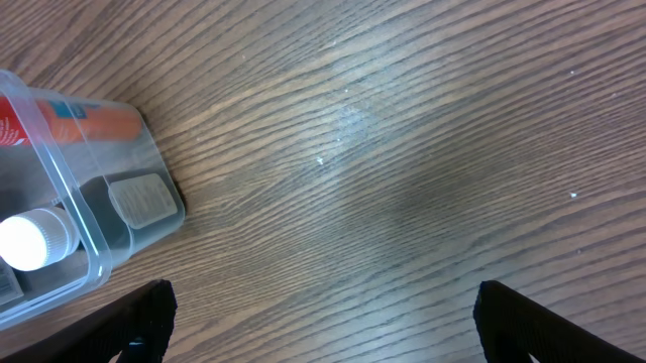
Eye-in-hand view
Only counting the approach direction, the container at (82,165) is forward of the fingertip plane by 10.6 centimetres.
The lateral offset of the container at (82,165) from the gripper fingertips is 14.2 centimetres to the left.
